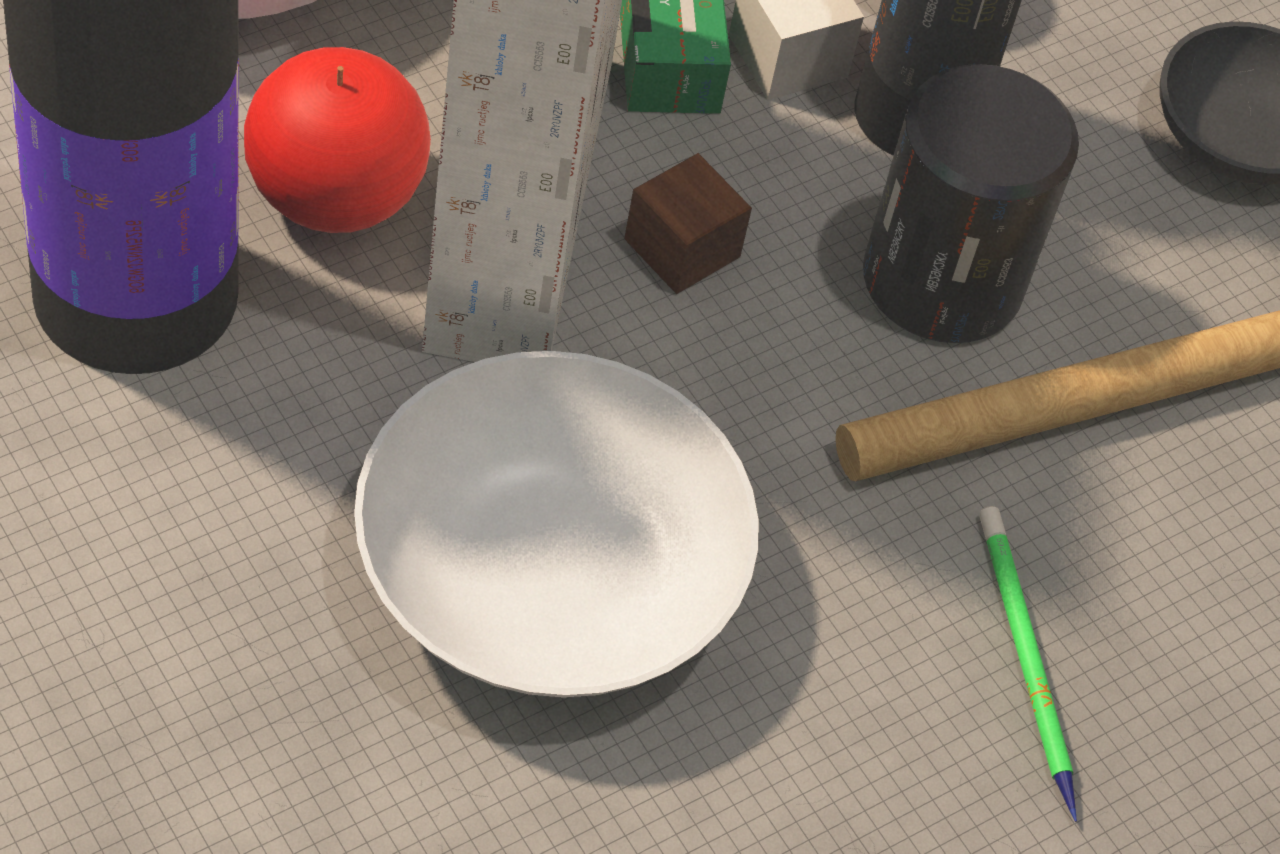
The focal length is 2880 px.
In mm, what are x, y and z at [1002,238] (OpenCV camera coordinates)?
(153, -80, 1215)

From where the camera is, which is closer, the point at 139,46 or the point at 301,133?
the point at 139,46

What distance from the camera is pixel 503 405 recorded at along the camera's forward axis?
3.959 ft

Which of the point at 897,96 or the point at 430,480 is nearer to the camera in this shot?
the point at 430,480

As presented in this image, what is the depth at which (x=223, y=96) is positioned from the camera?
1.112 meters

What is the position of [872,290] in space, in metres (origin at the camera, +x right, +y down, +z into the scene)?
(0.104, -0.061, 1.282)

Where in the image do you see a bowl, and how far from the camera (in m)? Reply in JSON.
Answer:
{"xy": [556, 523], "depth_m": 1.200}

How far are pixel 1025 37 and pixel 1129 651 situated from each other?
0.340 meters

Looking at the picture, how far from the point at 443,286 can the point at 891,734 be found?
0.263 m

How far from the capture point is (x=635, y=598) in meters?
1.184

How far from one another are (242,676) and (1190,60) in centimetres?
55.0

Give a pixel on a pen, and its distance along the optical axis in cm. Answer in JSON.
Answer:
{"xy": [1029, 654], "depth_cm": 118.5}

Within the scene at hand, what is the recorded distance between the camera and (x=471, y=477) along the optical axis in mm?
1203

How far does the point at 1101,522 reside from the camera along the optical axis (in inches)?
48.69

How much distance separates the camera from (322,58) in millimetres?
1238

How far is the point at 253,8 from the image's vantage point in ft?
4.227

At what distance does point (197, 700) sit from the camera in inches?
44.84

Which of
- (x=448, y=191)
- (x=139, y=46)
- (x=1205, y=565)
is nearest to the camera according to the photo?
(x=139, y=46)

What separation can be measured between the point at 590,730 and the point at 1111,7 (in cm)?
48.5
